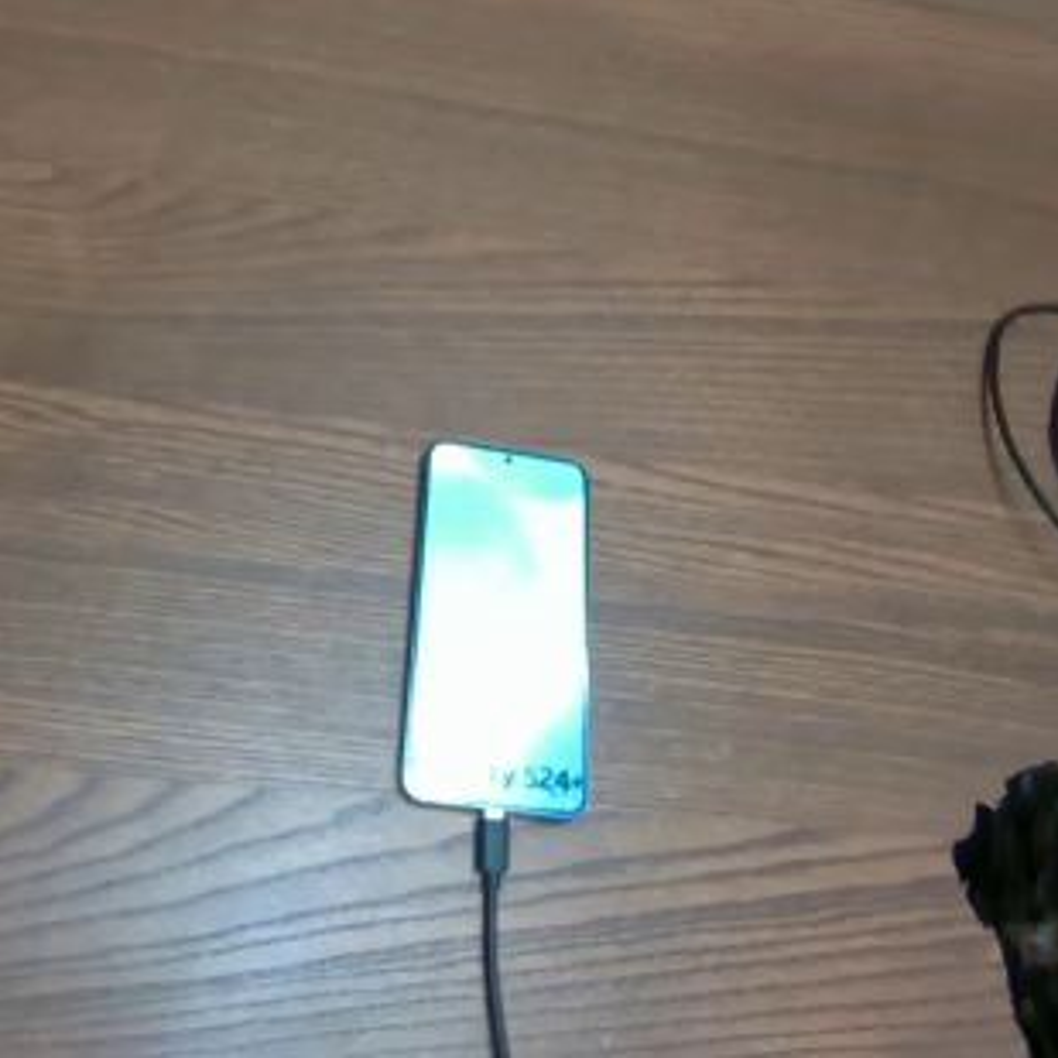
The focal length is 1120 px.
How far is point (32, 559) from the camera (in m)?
0.45
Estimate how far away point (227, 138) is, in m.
0.57
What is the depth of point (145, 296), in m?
0.52
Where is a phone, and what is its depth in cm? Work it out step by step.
Position in the image: (498, 686)
Edge pixels: (494, 450), (494, 809)
Apparent size = 809 - 450 = 359 px
Actual size ~ 15.6 cm
Distance from the camera = focal length * actual size / apparent size = 1120 * 15.6 / 359 = 48.7 cm
